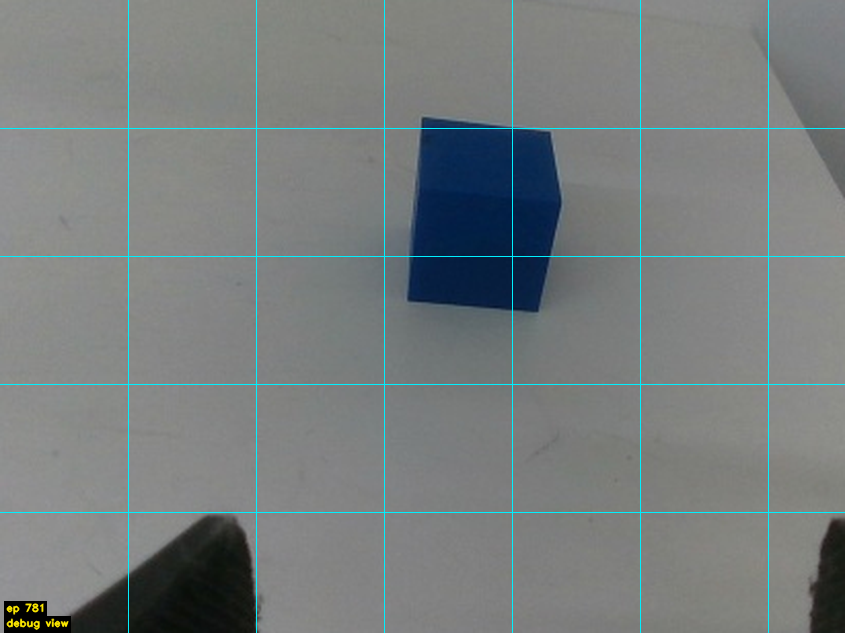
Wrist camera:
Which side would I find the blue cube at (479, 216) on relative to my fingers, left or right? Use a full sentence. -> In the photo, the blue cube at (479, 216) is found to the left of the gripper.
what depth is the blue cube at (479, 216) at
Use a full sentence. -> In camera coordinates, the blue cube at (479, 216) has a depth of 33.4 centimeters.
